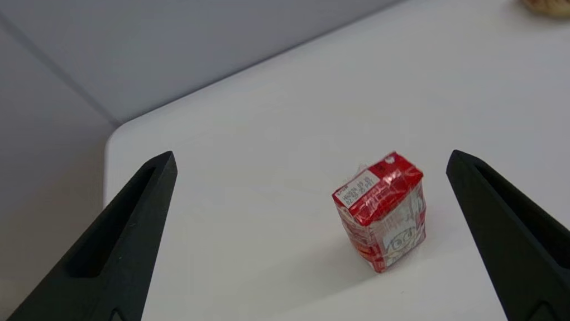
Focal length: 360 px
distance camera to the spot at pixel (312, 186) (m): 0.33
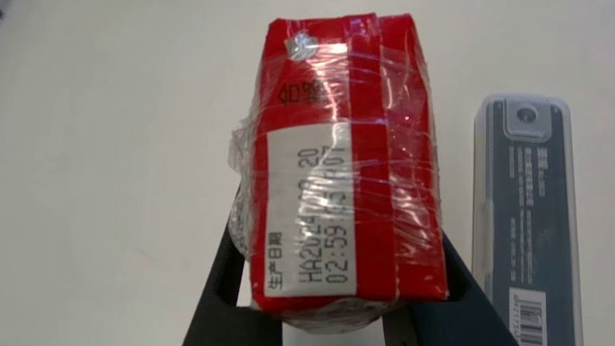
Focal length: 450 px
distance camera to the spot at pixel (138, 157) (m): 0.22
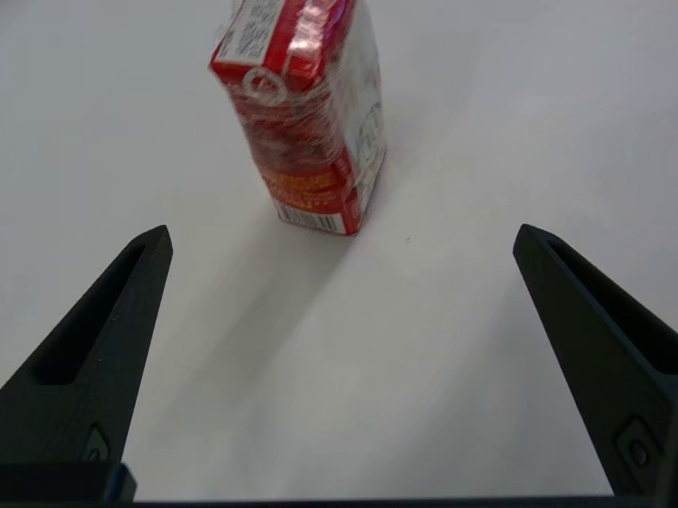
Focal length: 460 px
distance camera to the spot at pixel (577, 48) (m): 0.21
